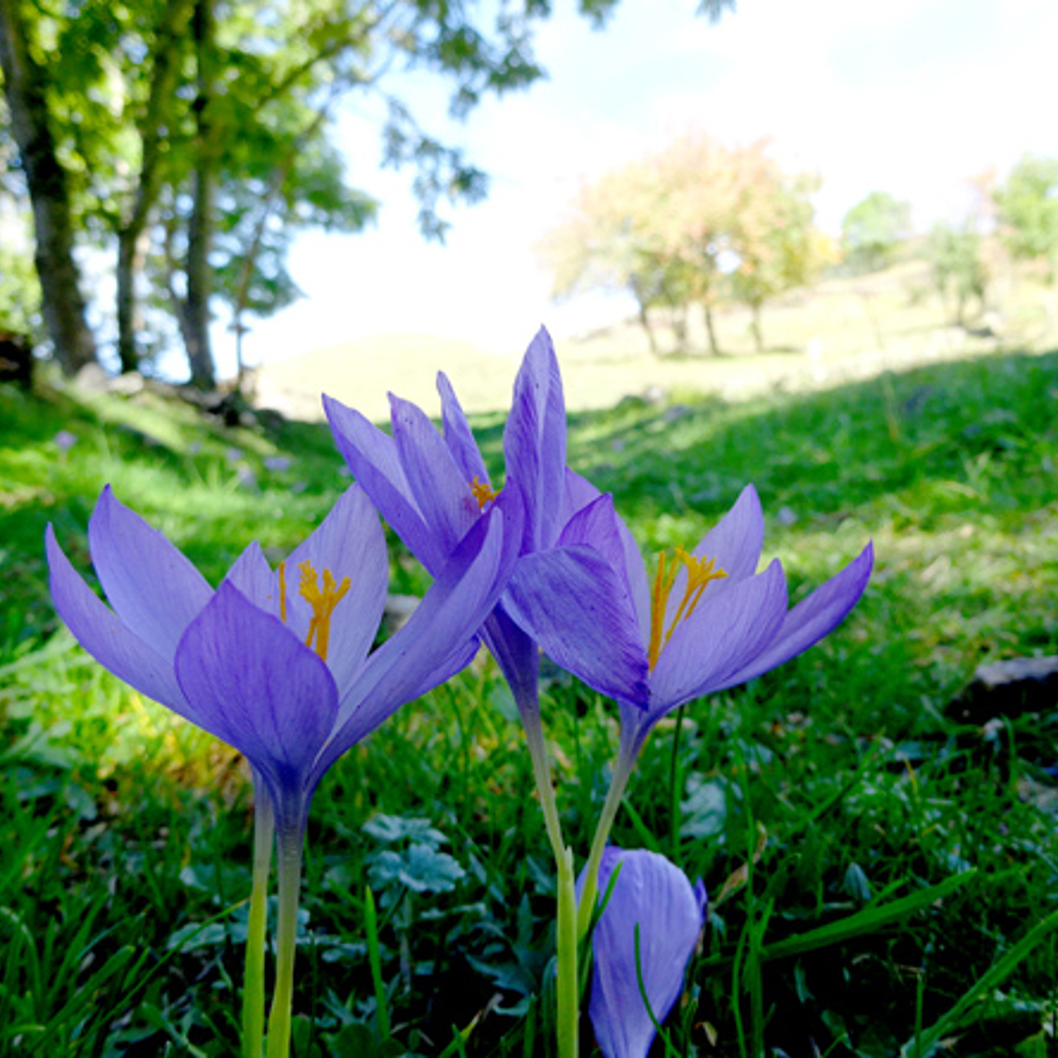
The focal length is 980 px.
What would a ruler say the crocus petal at pixel <430, 632> is, lengthwise? Answer in cm. Return JSON.
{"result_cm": 4.9}
The purple crocus flower at pixel <463, 489> is how far from the camera? Answer in cm. Return JSON.
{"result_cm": 16.0}
